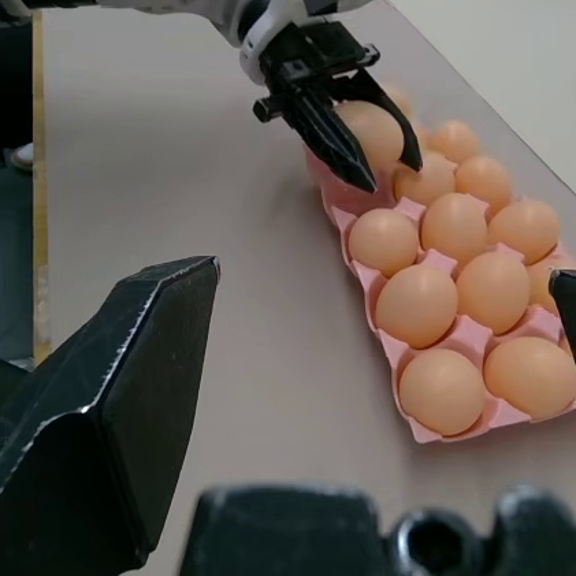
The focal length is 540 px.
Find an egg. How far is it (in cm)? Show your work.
Location: (441, 385)
Endpoints: (403, 370), (482, 410)
Size in pixels = √((482 - 403)² + (410 - 370)²) = 89 px
Actual size ≈ 3.9 cm
Distance = focal length · actual size / size in pixels = 540 · 3.9 / 89 = 23.7 cm
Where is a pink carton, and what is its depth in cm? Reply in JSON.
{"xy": [346, 203], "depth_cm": 34.8}
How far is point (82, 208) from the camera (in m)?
0.335
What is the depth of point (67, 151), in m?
0.371
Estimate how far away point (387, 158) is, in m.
0.337
